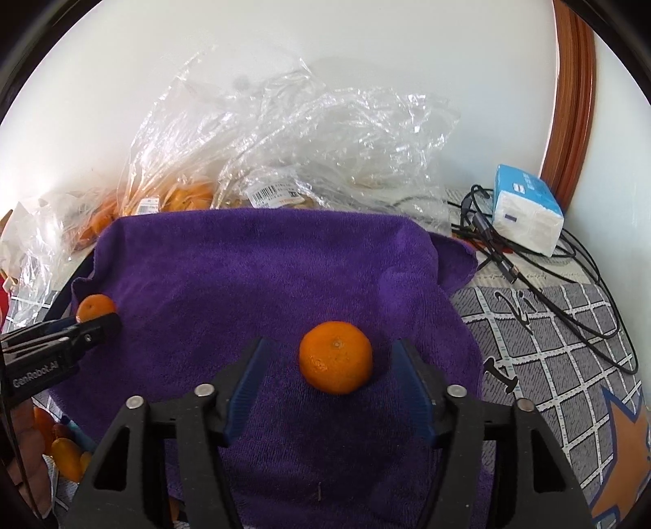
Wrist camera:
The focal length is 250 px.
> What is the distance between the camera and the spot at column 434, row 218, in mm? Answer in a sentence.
From the viewpoint of this photo, the spot at column 434, row 218 is 240 millimetres away.
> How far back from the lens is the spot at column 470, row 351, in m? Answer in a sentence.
In this image, the depth of the spot at column 470, row 351 is roughly 0.12 metres.
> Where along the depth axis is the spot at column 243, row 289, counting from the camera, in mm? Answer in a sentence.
The range from the camera to the spot at column 243, row 289 is 184 millimetres.
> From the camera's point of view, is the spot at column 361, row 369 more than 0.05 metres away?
yes
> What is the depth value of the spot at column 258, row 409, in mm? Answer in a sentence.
In this image, the depth of the spot at column 258, row 409 is roughly 121 millimetres.
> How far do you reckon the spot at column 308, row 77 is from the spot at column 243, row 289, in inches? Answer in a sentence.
In the real scene, the spot at column 308, row 77 and the spot at column 243, row 289 are separated by 10 inches, point to point.
